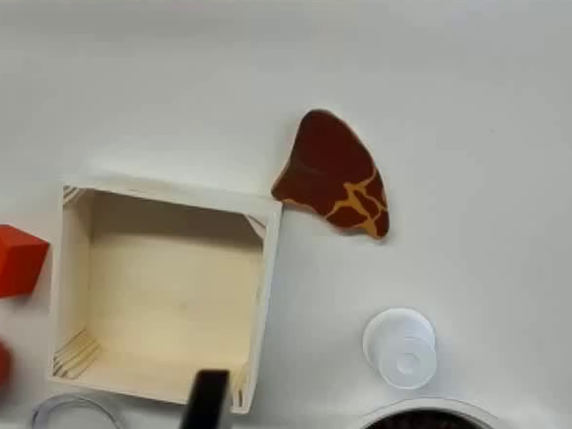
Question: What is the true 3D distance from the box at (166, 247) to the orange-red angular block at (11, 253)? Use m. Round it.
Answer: 0.10

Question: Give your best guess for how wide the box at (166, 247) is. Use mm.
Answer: 135

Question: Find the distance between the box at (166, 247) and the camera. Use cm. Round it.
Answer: 49

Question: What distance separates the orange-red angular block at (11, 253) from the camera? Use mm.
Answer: 465

